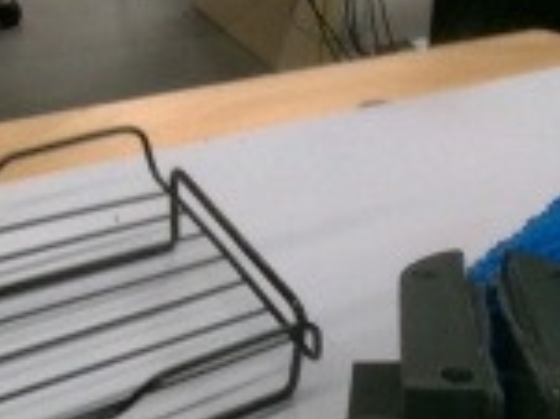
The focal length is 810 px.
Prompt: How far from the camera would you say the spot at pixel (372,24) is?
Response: Roughly 1885 millimetres.

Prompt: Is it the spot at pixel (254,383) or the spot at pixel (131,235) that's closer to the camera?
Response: The spot at pixel (254,383) is the nearer one.

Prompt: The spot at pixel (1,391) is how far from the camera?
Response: The camera is 315 millimetres from the spot at pixel (1,391).

